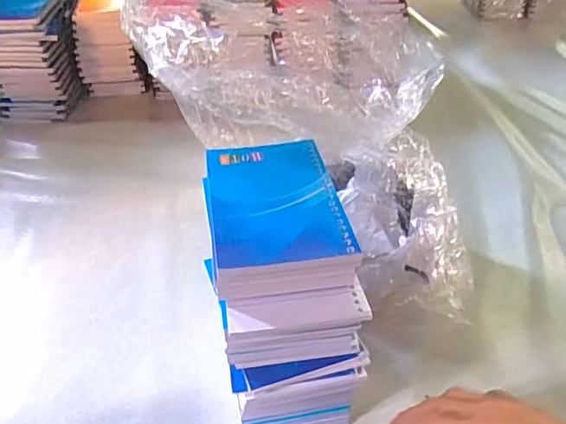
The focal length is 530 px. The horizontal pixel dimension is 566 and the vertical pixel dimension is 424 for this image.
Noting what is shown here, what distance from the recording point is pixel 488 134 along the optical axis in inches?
28.57

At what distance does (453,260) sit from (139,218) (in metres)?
0.35

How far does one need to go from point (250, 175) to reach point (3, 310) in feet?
1.03

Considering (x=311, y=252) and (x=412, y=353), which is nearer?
(x=311, y=252)

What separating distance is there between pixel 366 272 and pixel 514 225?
220 mm

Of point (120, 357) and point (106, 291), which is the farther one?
point (106, 291)

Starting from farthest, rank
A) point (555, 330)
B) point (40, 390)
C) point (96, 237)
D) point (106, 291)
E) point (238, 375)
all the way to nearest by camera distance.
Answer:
point (96, 237)
point (106, 291)
point (555, 330)
point (40, 390)
point (238, 375)

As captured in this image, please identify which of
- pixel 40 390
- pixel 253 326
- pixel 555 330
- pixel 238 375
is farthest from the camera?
pixel 555 330

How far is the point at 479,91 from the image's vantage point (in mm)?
818

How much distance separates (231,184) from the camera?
355 millimetres

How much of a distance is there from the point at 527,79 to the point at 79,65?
28.04 inches

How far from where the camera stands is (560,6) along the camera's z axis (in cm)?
103.8

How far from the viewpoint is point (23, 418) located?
409 mm

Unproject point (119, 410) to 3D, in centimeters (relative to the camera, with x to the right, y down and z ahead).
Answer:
(-12.9, 15.7, 42.2)

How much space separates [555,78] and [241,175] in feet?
2.42

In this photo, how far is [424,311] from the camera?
475 mm

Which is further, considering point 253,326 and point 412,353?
point 412,353

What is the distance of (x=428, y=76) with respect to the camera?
41.8 cm

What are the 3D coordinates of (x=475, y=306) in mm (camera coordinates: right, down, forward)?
(167, 82, 463)

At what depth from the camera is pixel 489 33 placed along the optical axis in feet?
3.38

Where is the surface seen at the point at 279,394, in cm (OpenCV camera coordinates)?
(-0.2, 11.7, 34.2)

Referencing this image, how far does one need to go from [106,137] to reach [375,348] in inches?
20.34

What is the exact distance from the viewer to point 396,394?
42.3cm
